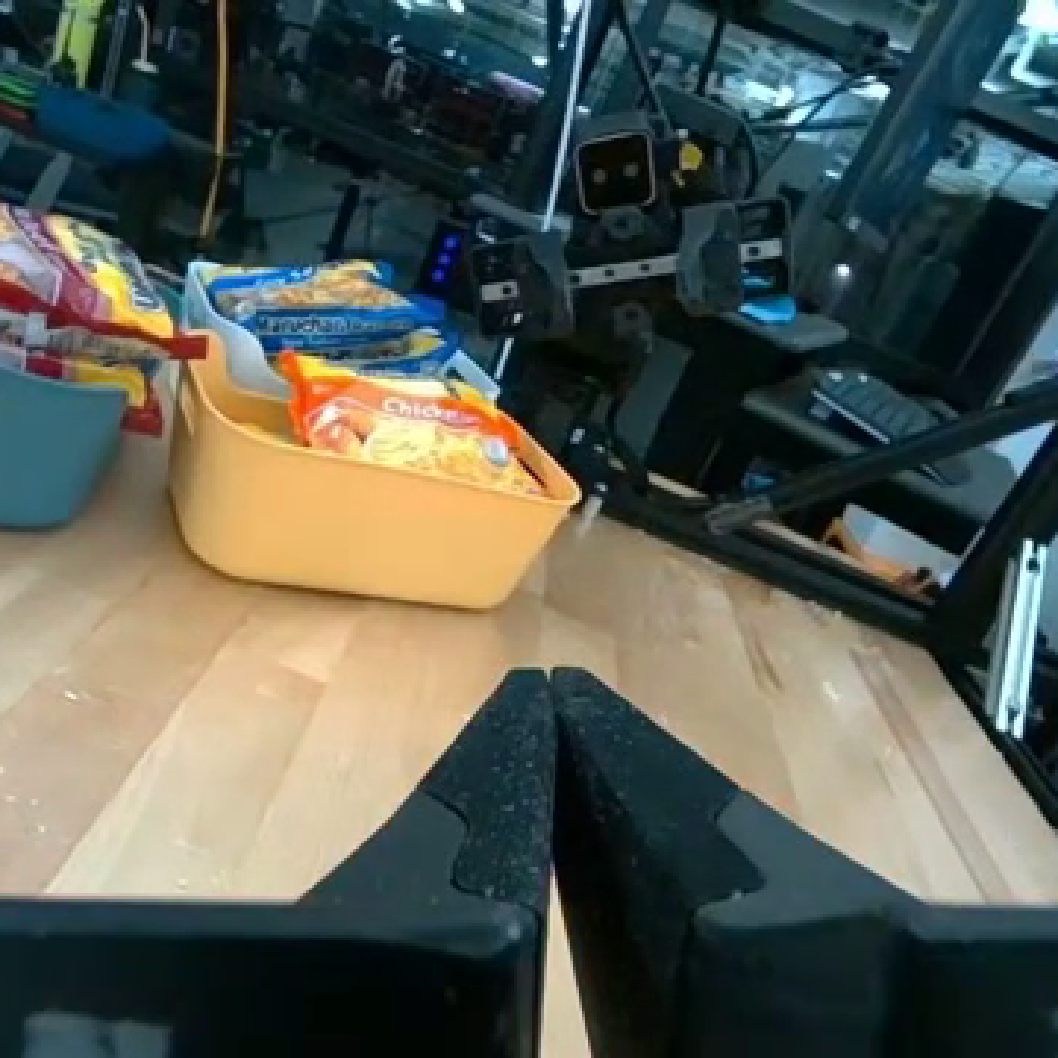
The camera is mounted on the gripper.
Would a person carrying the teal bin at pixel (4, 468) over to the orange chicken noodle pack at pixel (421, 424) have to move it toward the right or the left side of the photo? right
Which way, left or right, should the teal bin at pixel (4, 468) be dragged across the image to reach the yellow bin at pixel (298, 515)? right
